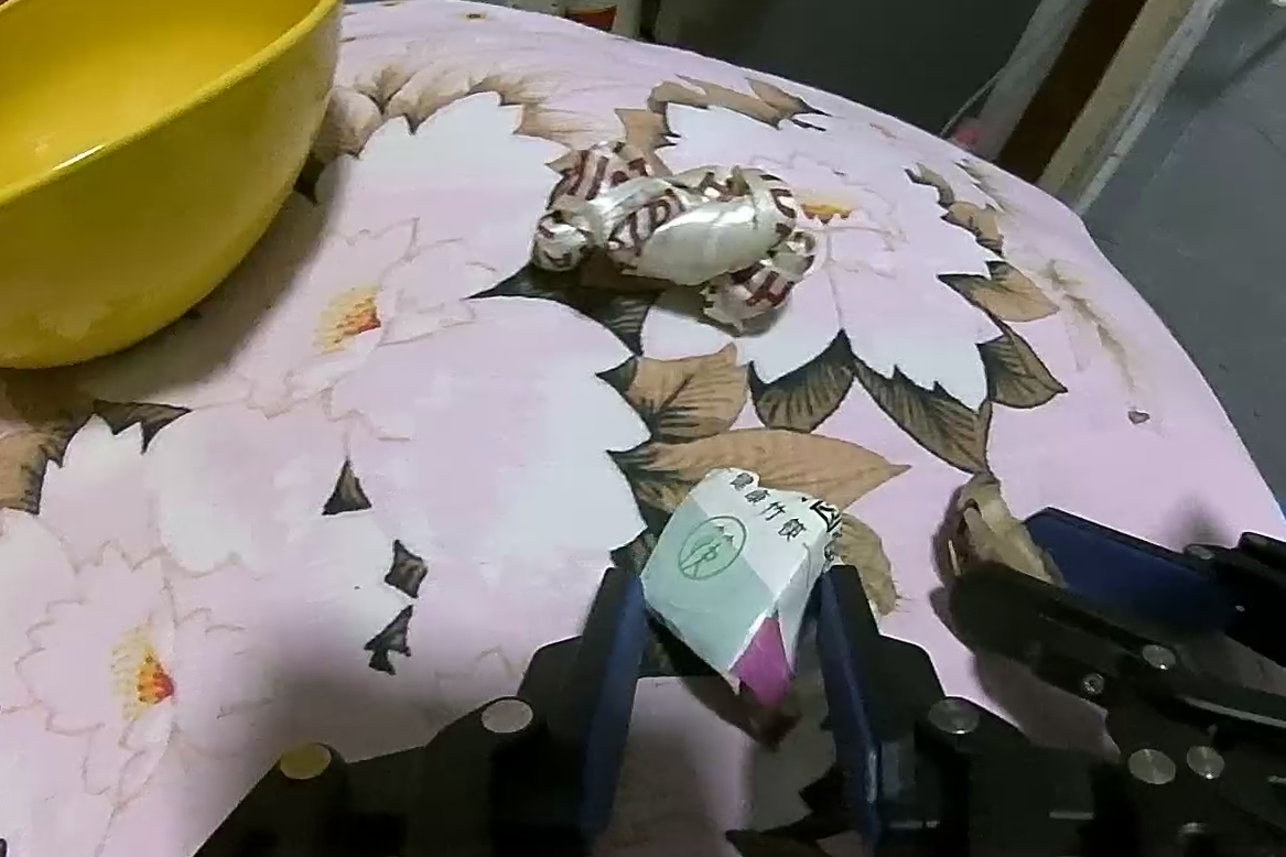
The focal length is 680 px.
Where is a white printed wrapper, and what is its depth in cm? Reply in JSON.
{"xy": [741, 556], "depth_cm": 11.4}
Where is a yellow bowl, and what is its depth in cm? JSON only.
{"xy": [208, 54], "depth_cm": 13.3}
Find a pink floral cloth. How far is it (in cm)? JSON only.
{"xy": [324, 511], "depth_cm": 11.1}
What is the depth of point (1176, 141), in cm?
72.5
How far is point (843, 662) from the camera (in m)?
0.094
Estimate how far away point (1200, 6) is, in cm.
55.7
